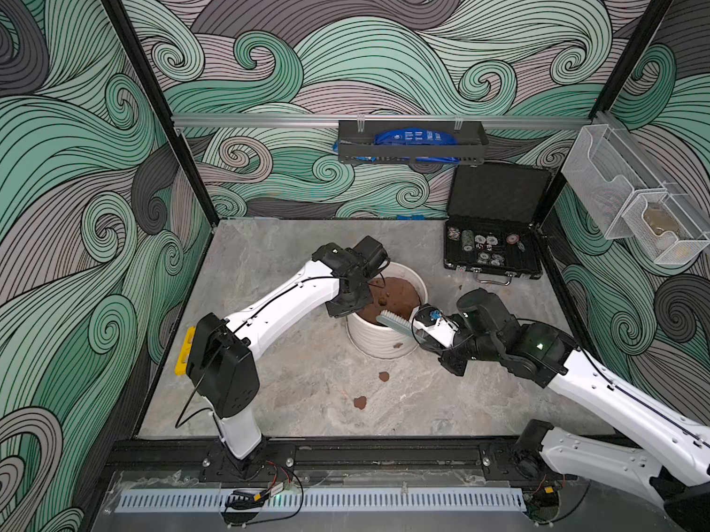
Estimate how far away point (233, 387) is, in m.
0.44
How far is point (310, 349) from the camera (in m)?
0.92
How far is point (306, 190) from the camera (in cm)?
118.6
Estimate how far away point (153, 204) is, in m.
0.92
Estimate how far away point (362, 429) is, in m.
0.80
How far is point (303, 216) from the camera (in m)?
1.26
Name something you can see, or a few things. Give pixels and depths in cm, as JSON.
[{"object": "open black tool case", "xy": [491, 234], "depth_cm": 117.7}, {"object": "blue item in tray", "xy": [425, 136], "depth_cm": 94.0}, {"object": "white slotted cable duct", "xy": [127, 498], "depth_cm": 70.6}, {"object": "black base rail", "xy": [438, 459], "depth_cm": 75.9}]
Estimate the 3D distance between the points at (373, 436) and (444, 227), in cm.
69.3
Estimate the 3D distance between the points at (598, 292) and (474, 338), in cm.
60.1
